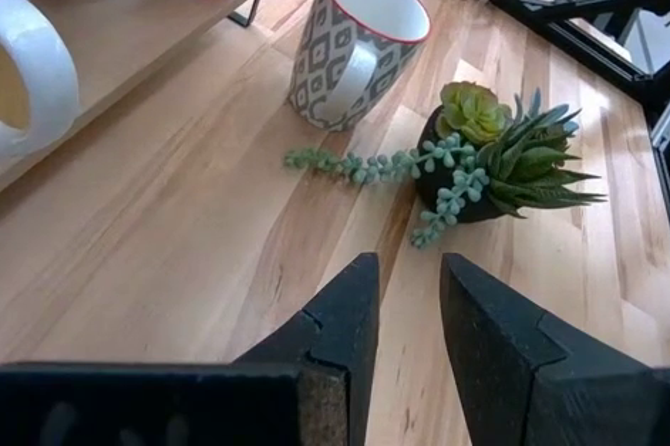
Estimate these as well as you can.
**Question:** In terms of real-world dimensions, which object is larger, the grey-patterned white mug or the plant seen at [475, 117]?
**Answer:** The grey-patterned white mug

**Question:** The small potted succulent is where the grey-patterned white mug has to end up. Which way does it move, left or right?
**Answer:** Right

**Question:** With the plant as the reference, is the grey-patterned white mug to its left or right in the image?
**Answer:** Left

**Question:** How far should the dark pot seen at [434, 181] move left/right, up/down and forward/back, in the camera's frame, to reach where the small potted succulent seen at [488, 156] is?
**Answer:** 35 millimetres right, 16 millimetres up, 22 millimetres back

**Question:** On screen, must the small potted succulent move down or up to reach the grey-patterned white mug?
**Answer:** Up

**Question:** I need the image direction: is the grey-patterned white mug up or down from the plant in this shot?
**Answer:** Up

